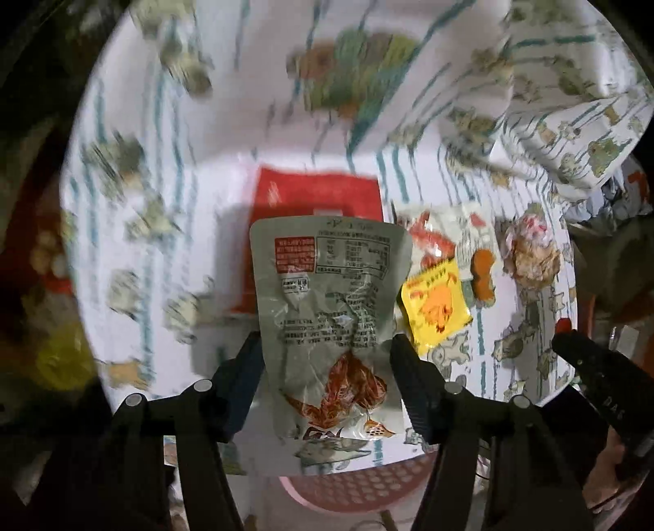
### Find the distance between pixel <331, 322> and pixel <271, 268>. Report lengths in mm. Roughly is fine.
I'd say 34 mm.

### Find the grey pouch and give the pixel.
<331, 294>

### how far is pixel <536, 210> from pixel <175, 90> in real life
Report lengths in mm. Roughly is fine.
Estimated: 397 mm.

